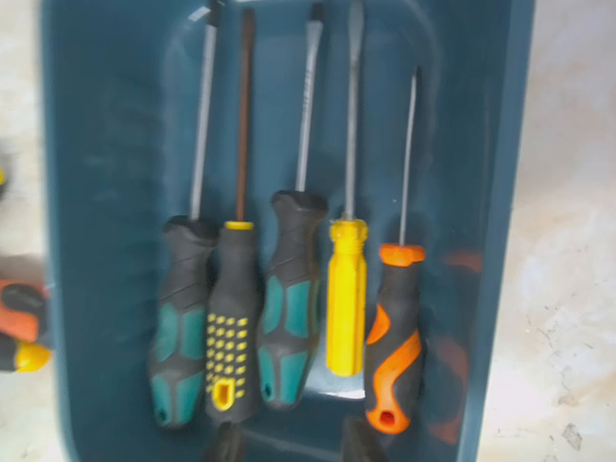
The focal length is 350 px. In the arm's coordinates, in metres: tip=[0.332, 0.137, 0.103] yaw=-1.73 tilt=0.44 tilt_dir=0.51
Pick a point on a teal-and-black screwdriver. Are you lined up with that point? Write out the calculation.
Teal-and-black screwdriver: at (288, 323)
Going straight down, the gripper lands at: (340, 320)
Offset right in the image ≈ -0.021 m
Offset up in the image ≈ 0.001 m
Image right, in the arm's axes = (cos(yaw), sin(yaw)) = (cos(-1.73), sin(-1.73)) = (-0.159, -0.987)
Image up, in the arm's axes = (-sin(yaw), cos(yaw)) = (0.987, -0.159)
Move = offset right × image right + offset up × image up = -0.021 × (-0.159, -0.987) + 0.001 × (0.987, -0.159) = (0.004, 0.021) m
Goal = tip + move = (0.332, 0.137) + (0.004, 0.021) = (0.336, 0.158) m
Length of the move = √(0.004² + 0.021²) = 0.021 m
Lined up (within 0.02 m)? 0.021 ≥ 0.02, so no
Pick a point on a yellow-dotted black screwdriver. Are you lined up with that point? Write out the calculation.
Yellow-dotted black screwdriver: at (233, 378)
Going straight down, the gripper lands at: (340, 320)
Offset right in the image ≈ -0.050 m
Offset up in the image ≈ -0.029 m
Image right, in the arm's axes = (cos(yaw), sin(yaw)) = (cos(-1.73), sin(-1.73)) = (-0.159, -0.987)
Image up, in the arm's axes = (-sin(yaw), cos(yaw)) = (0.987, -0.159)
Move = offset right × image right + offset up × image up = -0.050 × (-0.159, -0.987) + (-0.029) × (0.987, -0.159) = (-0.021, 0.054) m
Goal = tip + move = (0.332, 0.137) + (-0.021, 0.054) = (0.311, 0.191) m
Length of the move = √((-0.021)² + 0.054²) = 0.058 m
Lined up (within 0.02 m)? 0.058 ≥ 0.02, so no
